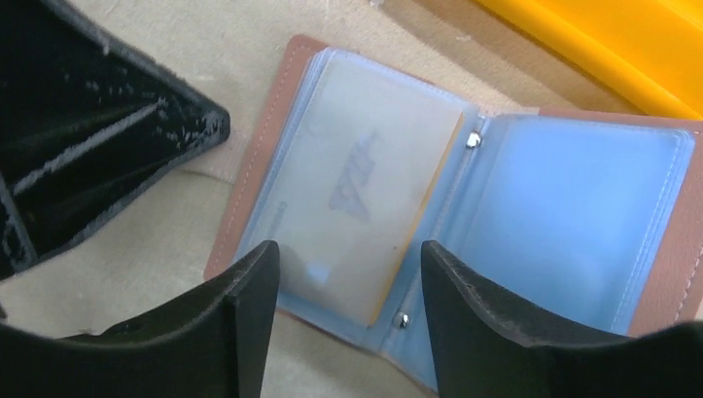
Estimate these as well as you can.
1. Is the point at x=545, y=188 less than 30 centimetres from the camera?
Yes.
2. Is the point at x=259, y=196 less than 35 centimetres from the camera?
Yes.
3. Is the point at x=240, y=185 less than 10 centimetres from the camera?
No.
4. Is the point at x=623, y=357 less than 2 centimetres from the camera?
No.
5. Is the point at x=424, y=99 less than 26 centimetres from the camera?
Yes.
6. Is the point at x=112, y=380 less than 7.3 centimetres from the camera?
Yes.
